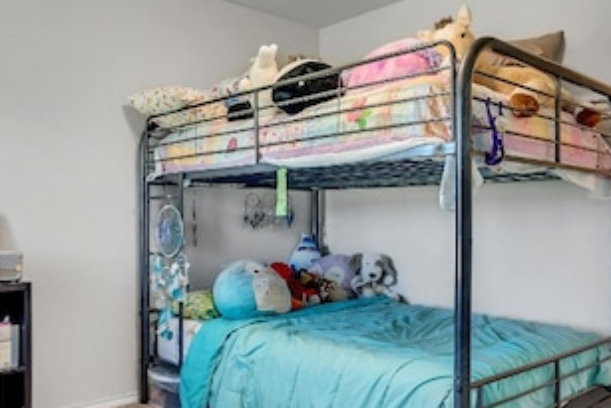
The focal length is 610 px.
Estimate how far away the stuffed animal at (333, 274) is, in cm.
373.9
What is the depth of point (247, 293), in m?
2.99
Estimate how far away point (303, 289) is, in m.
3.45
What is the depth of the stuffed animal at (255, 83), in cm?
280.9
